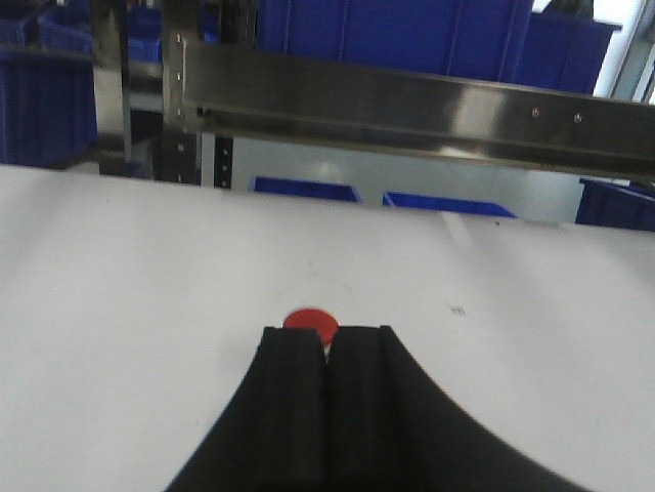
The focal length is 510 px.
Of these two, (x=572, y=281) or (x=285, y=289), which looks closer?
(x=285, y=289)

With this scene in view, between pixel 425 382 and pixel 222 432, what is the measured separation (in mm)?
36

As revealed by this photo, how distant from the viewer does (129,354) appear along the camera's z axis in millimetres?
386

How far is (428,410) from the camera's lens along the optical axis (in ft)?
0.268

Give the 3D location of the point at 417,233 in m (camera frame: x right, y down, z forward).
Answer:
(0.111, 0.005, 0.622)

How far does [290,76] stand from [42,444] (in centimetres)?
44.9

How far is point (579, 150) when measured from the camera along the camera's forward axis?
67.1 centimetres

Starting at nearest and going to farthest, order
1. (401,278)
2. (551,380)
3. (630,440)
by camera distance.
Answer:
(630,440)
(551,380)
(401,278)

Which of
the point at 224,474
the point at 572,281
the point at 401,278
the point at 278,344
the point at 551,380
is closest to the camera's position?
the point at 224,474

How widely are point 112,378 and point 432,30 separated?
50.9cm

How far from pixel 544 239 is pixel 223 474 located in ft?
2.218

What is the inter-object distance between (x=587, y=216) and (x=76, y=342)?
4.184 ft

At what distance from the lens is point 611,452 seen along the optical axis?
0.377 metres

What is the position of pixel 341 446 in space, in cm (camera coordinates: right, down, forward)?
(0.2, 3.4, 7.8)

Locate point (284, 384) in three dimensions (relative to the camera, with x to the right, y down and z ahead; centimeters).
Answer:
(-0.8, 2.8, 9.0)

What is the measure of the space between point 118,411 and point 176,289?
0.136m

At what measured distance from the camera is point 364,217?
2.088ft

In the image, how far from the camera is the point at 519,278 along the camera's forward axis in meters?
0.575

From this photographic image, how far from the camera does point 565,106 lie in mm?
639

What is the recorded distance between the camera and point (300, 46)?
0.605 meters

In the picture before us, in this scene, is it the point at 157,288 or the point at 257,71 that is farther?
the point at 257,71

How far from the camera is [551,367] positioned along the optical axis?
0.448 m
